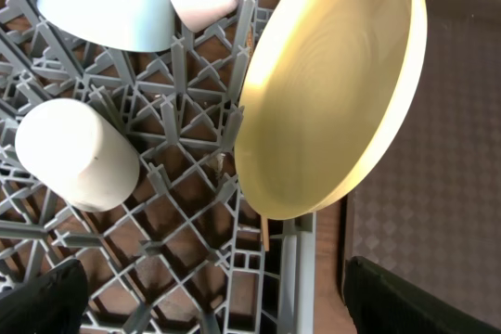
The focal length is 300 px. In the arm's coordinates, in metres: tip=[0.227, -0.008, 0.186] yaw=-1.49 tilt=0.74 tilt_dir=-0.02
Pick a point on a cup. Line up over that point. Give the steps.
Cup: at (75, 152)
Where the gripper would land: (192, 260)
Gap right in the image ≈ -0.080 m
Gap up in the image ≈ 0.068 m
Image right, in the arm's axes = (cos(yaw), sin(yaw)) = (cos(-1.49), sin(-1.49)) = (0.081, -0.997)
Image up, in the arm's axes = (-sin(yaw), cos(yaw)) = (0.997, 0.081)
Move = gap right · image right + gap up · image up = -0.080 · (0.081, -0.997) + 0.068 · (0.997, 0.081) = (0.061, 0.085) m
Goal = tip + move = (0.227, -0.008) + (0.061, 0.085) = (0.288, 0.077) m
Distance to move = √(0.061² + 0.085²) = 0.105 m
Lined up already (within 0.02 m)? 0.105 ≥ 0.02, so no
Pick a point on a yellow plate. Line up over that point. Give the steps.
Yellow plate: at (337, 63)
Where the gripper would land: (192, 260)
Gap right in the image ≈ 0.091 m
Gap up in the image ≈ 0.129 m
Image right, in the arm's axes = (cos(yaw), sin(yaw)) = (cos(-1.49), sin(-1.49)) = (0.081, -0.997)
Image up, in the arm's axes = (-sin(yaw), cos(yaw)) = (0.997, 0.081)
Move = gap right · image right + gap up · image up = 0.091 · (0.081, -0.997) + 0.129 · (0.997, 0.081) = (0.136, -0.080) m
Goal = tip + move = (0.227, -0.008) + (0.136, -0.080) = (0.363, -0.088) m
Distance to move = √(0.136² + (-0.080)²) = 0.158 m
Lined up already (within 0.02 m)? 0.158 ≥ 0.02, so no
